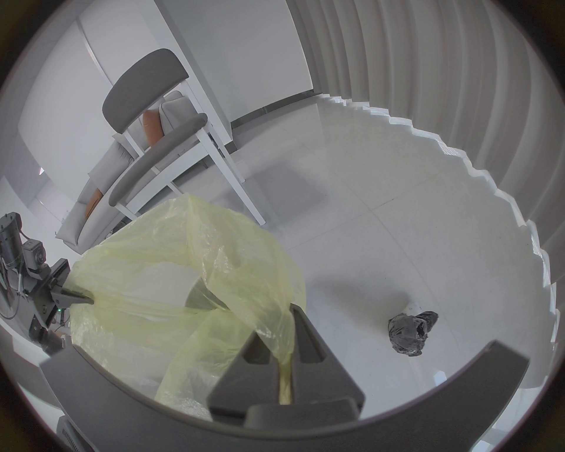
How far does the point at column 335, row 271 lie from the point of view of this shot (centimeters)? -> Roughly 45.5 cm.
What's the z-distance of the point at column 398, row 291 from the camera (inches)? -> About 14.0 in from the camera.
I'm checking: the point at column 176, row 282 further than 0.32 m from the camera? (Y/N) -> Y
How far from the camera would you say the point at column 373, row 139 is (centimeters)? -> 75.1 cm from the camera.
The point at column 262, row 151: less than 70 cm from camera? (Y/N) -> N
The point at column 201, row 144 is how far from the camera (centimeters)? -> Approximately 34.2 cm.
